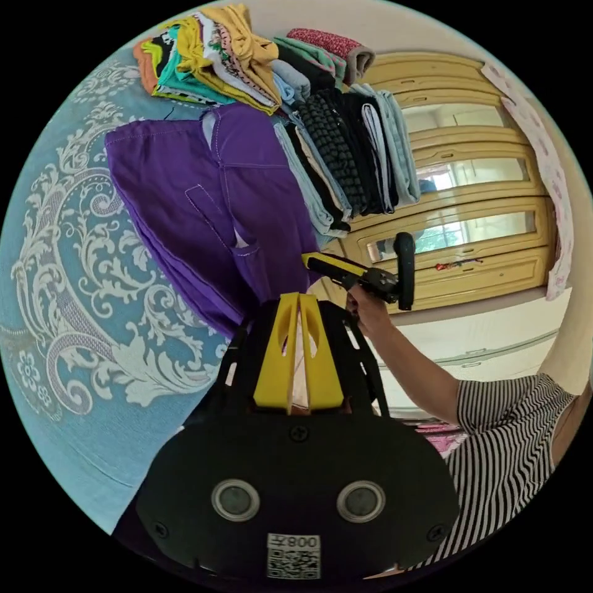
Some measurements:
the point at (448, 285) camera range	88.7 cm.
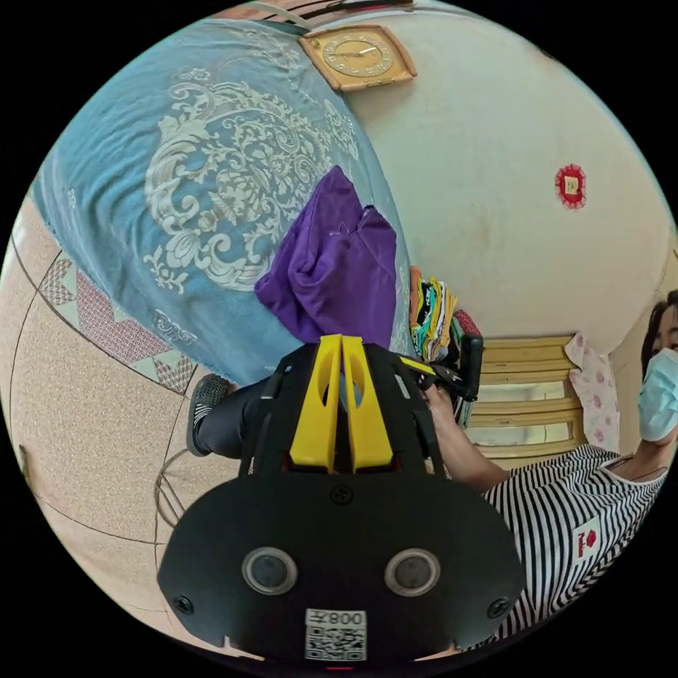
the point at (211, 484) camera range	49.9 cm.
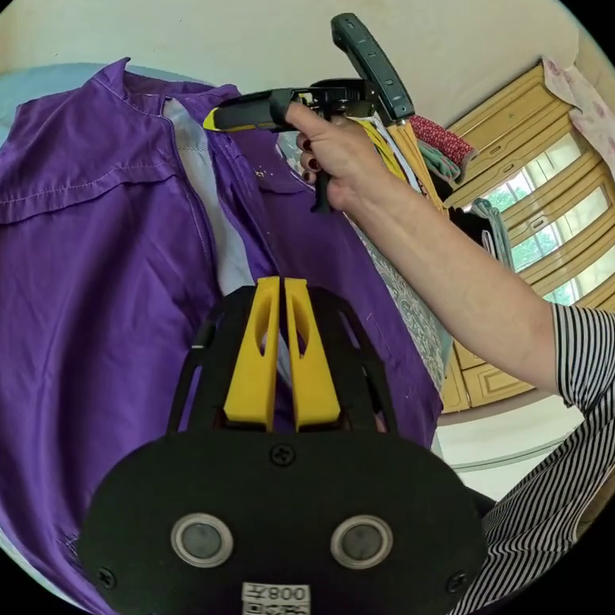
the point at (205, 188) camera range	19.1 cm.
